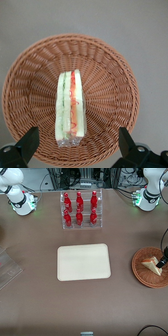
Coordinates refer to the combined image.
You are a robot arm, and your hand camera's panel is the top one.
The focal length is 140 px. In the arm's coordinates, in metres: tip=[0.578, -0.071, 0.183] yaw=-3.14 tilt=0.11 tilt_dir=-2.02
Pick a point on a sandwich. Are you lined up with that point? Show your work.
Sandwich: pixel (70, 108)
Going straight down, the gripper lands at: (81, 112)
Offset right in the image ≈ -0.019 m
Offset up in the image ≈ 0.006 m
Image right, in the arm's axes = (cos(yaw), sin(yaw)) = (cos(-3.14), sin(-3.14)) = (-1.000, -0.002)
Image up, in the arm's axes = (-sin(yaw), cos(yaw)) = (0.002, -1.000)
Move = offset right · image right + offset up · image up = -0.019 · (-1.000, -0.002) + 0.006 · (0.002, -1.000) = (0.019, -0.006) m
Target = tip + move = (0.578, -0.071) + (0.019, -0.006) = (0.597, -0.077) m
Length of the move = √(0.019² + (-0.006)²) = 0.01992 m
Lined up (within 0.02 m)? 0.01992 < 0.02, so yes
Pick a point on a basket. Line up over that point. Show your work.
Basket: pixel (113, 73)
Going straight down, the gripper lands at: (81, 112)
Offset right in the image ≈ 0.076 m
Offset up in the image ≈ 0.069 m
Image right, in the arm's axes = (cos(yaw), sin(yaw)) = (cos(-3.14), sin(-3.14)) = (-1.000, -0.002)
Image up, in the arm's axes = (-sin(yaw), cos(yaw)) = (0.002, -1.000)
Move = offset right · image right + offset up · image up = 0.076 · (-1.000, -0.002) + 0.069 · (0.002, -1.000) = (-0.076, -0.069) m
Target = tip + move = (0.578, -0.071) + (-0.076, -0.069) = (0.502, -0.140) m
Length of the move = √((-0.076)² + (-0.069)²) = 0.103 m
Lined up before moving (within 0.02 m)? 0.103 ≥ 0.02, so no
